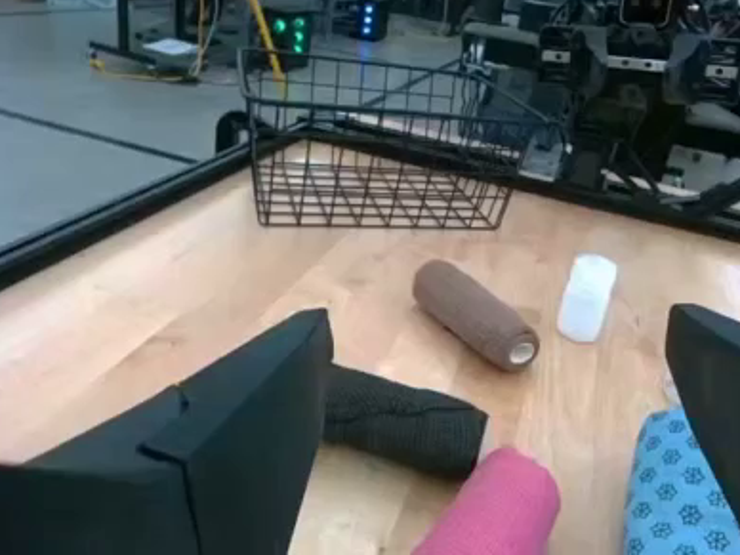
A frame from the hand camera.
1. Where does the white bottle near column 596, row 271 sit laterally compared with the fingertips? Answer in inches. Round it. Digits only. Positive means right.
4
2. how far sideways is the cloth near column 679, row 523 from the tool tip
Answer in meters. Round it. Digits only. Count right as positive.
0.09
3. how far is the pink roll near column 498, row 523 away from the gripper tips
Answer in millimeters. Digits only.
179
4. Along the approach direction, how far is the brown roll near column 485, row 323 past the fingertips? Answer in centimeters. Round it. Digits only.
27
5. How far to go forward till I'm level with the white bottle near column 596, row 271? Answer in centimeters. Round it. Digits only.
32
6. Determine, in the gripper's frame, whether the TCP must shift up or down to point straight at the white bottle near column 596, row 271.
down
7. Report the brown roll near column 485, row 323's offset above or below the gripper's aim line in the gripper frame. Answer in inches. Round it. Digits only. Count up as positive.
-6
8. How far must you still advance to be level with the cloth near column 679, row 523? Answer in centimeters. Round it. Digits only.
12
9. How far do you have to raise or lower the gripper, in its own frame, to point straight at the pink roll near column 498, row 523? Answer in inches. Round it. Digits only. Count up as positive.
-6
